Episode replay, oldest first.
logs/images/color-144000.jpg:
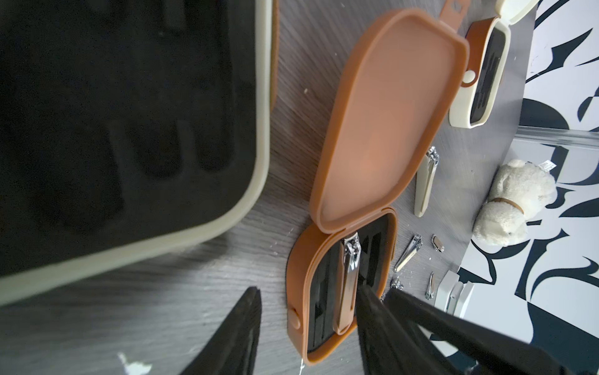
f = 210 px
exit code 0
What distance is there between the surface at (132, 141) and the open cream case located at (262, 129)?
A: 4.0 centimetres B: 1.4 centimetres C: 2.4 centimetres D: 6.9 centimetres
A: 4.0 centimetres
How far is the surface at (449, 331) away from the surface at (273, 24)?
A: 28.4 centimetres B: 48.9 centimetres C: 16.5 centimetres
C: 16.5 centimetres
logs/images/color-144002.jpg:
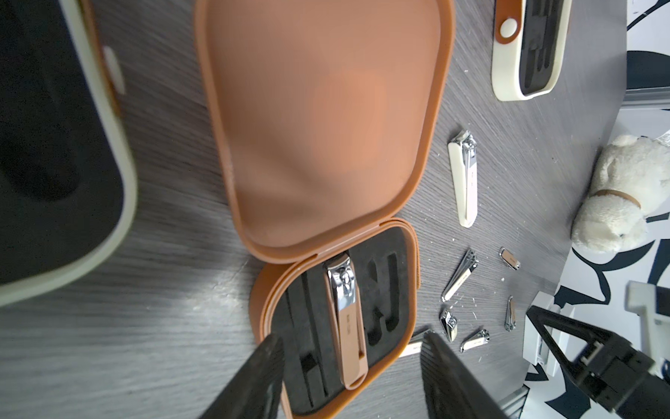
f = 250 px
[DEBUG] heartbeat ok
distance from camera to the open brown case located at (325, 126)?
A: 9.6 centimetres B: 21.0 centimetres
A: 9.6 centimetres
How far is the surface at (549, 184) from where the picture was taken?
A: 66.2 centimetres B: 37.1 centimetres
B: 37.1 centimetres
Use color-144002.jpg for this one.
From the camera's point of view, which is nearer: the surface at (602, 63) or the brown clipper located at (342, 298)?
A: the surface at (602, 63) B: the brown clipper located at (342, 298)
B: the brown clipper located at (342, 298)
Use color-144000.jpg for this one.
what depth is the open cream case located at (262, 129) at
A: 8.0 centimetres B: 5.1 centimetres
A: 8.0 centimetres
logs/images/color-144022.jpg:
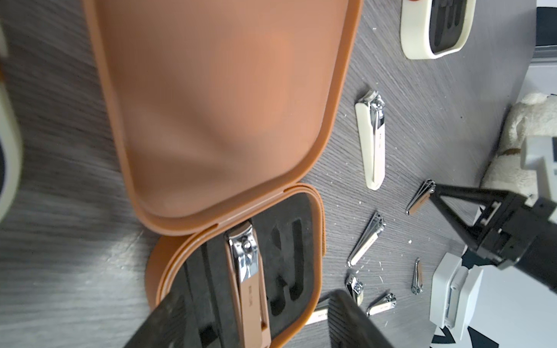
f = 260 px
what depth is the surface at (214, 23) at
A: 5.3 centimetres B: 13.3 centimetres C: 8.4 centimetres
C: 8.4 centimetres
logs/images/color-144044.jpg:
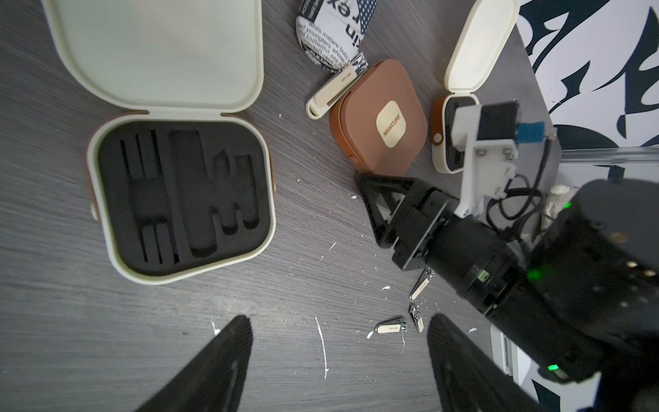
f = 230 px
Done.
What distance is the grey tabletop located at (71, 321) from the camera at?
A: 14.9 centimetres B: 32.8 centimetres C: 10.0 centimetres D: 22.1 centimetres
A: 14.9 centimetres
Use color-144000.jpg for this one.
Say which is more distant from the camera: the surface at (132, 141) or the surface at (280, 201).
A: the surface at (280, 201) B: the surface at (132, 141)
A: the surface at (280, 201)
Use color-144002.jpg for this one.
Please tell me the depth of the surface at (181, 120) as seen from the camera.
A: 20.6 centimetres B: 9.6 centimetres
B: 9.6 centimetres
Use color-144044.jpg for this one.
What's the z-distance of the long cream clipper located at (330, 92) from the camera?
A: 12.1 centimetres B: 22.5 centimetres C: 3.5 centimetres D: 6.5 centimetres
B: 22.5 centimetres
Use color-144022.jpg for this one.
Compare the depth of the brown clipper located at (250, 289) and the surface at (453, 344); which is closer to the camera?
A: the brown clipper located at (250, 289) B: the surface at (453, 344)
A: the brown clipper located at (250, 289)
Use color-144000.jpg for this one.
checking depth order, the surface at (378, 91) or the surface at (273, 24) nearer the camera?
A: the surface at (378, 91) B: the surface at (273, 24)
B: the surface at (273, 24)
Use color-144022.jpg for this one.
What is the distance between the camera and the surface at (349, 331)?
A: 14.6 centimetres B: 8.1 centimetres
B: 8.1 centimetres
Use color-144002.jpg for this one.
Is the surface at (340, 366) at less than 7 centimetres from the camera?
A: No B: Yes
A: No
